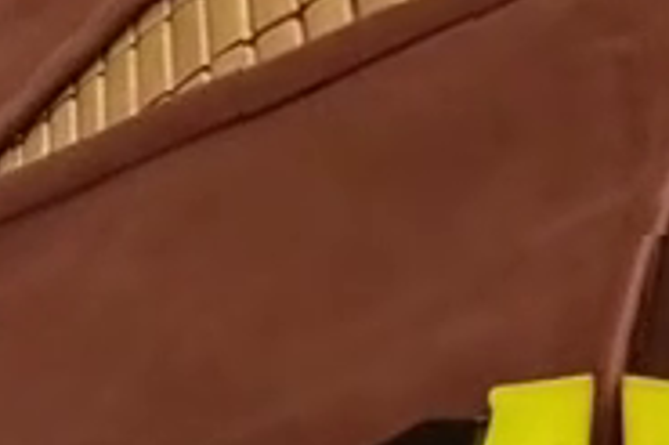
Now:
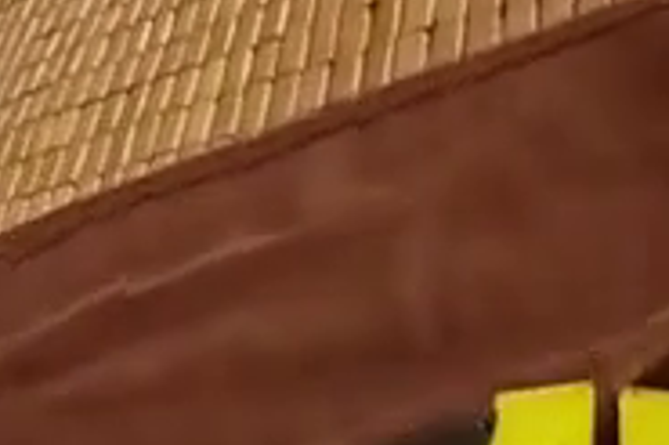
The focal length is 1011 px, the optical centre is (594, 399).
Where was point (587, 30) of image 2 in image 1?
out of view
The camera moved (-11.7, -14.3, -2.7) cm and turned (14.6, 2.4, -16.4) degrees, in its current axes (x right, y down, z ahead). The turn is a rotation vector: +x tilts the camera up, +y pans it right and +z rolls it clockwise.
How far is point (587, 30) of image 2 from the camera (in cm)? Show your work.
Match in image 1: out of view, so can't triangulate
Depth ≈ 60.1 cm
